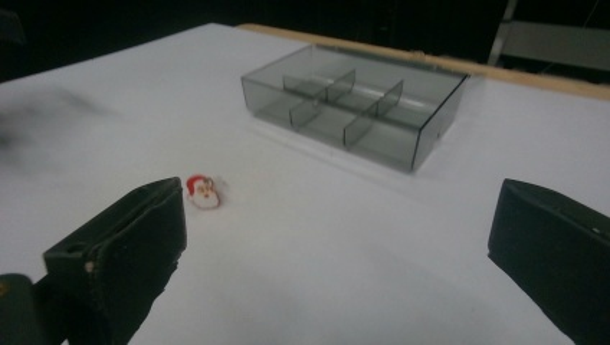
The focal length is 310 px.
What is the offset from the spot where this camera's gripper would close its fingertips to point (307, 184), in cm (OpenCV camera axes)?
(-0.7, 0.3, 13.7)

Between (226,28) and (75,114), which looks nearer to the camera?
(75,114)

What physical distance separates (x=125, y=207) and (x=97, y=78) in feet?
1.576

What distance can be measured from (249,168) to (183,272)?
10.5 centimetres

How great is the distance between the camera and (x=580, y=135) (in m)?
0.287

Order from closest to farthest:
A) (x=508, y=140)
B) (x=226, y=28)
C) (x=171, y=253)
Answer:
(x=171, y=253) < (x=508, y=140) < (x=226, y=28)

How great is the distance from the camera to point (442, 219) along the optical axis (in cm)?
21.6

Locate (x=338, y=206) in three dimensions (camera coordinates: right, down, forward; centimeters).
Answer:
(2.5, 2.5, 23.0)

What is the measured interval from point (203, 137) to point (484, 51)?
1.596 metres

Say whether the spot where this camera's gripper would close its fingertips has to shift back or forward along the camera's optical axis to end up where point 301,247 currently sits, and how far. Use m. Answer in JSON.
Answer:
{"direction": "forward", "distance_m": 0.090}

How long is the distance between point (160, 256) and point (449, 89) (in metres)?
0.315

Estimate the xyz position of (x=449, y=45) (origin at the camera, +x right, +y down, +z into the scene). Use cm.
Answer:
(72.2, -63.2, 154.7)

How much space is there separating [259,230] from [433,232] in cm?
11.7

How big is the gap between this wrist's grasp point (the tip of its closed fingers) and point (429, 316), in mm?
104

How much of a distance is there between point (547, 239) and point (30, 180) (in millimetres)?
352

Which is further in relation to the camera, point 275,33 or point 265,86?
point 275,33

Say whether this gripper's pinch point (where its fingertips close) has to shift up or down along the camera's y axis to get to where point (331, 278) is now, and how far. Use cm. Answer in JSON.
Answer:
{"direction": "down", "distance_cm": 5.6}

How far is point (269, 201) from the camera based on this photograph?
0.236 metres

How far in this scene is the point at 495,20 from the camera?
1.380 metres

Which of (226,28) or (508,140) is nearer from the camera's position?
(508,140)

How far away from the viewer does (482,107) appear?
334 millimetres

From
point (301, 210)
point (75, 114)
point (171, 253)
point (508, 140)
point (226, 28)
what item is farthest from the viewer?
point (226, 28)

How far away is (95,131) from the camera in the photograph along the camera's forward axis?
0.328 metres

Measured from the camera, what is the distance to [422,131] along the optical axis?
0.737 ft

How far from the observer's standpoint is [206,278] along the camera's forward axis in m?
0.187

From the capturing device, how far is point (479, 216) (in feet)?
0.711

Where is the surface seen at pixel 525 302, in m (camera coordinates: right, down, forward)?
(0.119, 0.070, 0.167)
